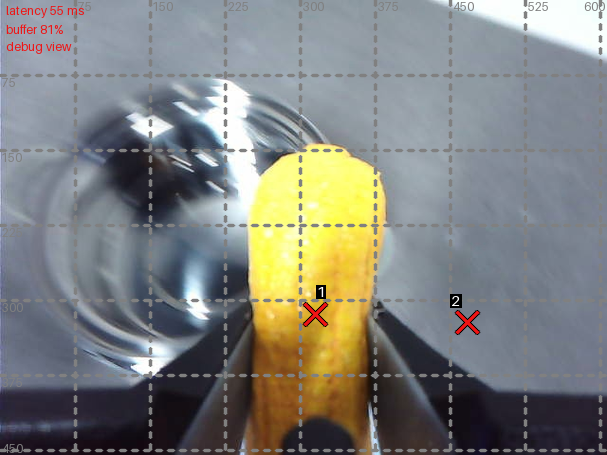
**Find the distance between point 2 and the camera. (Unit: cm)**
43.0 centimetres

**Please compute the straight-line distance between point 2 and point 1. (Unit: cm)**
37.3 centimetres

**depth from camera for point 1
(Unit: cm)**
9.9 centimetres

